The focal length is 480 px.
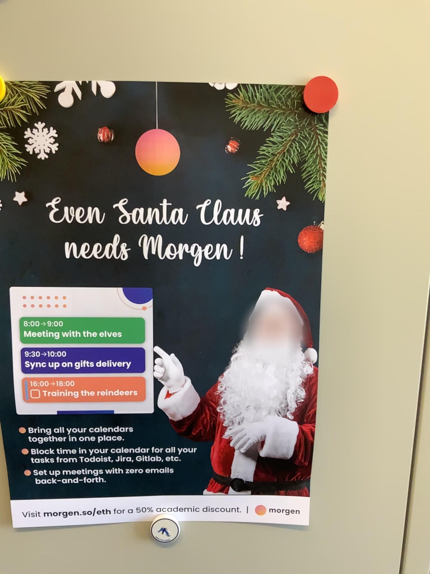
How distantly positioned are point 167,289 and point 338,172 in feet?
0.60

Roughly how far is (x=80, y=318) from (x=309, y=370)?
217 millimetres

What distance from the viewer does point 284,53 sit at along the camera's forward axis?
0.41 metres

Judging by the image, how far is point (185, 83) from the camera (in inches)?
16.1

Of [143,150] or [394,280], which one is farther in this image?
[394,280]

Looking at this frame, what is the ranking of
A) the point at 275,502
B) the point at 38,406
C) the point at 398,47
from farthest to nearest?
the point at 275,502, the point at 38,406, the point at 398,47

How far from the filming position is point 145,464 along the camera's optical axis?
473 millimetres

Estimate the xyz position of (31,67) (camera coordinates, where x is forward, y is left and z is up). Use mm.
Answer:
(407, 155, 181)

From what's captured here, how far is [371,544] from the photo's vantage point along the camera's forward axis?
19.8 inches

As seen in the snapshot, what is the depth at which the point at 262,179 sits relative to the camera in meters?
0.43

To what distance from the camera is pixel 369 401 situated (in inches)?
18.6

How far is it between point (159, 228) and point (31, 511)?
31 cm

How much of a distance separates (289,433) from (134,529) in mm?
190

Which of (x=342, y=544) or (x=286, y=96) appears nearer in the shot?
(x=286, y=96)

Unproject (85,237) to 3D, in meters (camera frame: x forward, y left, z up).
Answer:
(0.43, 0.11, 0.04)

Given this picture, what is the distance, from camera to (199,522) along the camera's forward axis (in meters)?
0.49

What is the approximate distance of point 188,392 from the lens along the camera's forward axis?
0.45 metres

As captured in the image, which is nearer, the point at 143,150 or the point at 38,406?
the point at 143,150

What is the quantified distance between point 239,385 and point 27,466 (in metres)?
0.22

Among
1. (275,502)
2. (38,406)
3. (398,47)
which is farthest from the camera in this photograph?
(275,502)

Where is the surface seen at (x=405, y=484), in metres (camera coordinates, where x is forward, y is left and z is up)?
(0.49, -0.20, -0.21)

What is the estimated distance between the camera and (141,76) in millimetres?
407

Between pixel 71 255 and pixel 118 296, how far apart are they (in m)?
0.06
